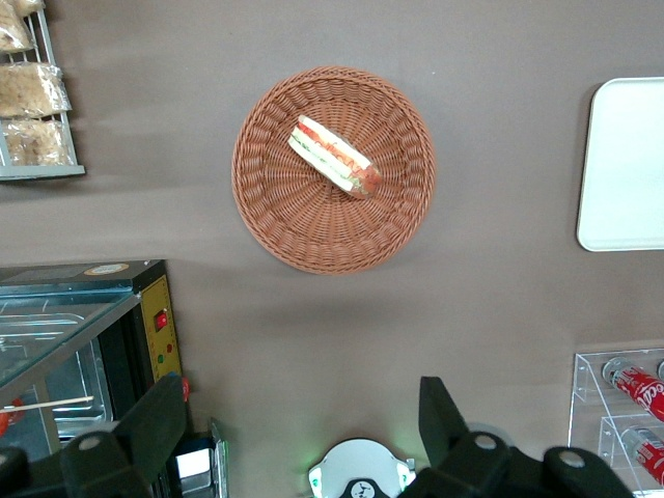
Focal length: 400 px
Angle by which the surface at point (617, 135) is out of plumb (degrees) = 88
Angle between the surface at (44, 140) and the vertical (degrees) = 75
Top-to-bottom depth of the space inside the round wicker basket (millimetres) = 44
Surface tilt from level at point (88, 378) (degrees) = 3
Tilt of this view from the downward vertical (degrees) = 13
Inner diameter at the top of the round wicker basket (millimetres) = 272
